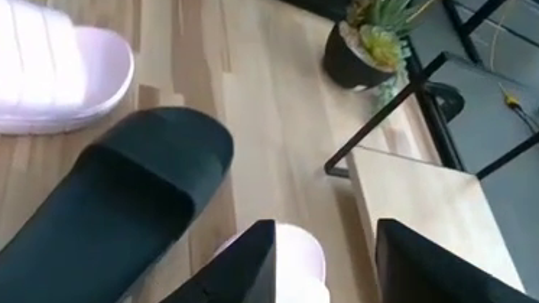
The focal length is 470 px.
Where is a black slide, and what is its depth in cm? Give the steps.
Pixel: (120, 209)
Endpoints: (52, 192), (144, 269)
Span in pixels = √((144 − 52)² + (269 − 192)²) = 120 px
Actual span ≈ 8.0 cm
Distance from the camera = focal length × actual span ÷ span in pixels = 470 × 8.0 ÷ 120 = 31.3 cm
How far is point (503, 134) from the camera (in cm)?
280.7
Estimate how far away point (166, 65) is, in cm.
46.8
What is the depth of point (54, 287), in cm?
27.7
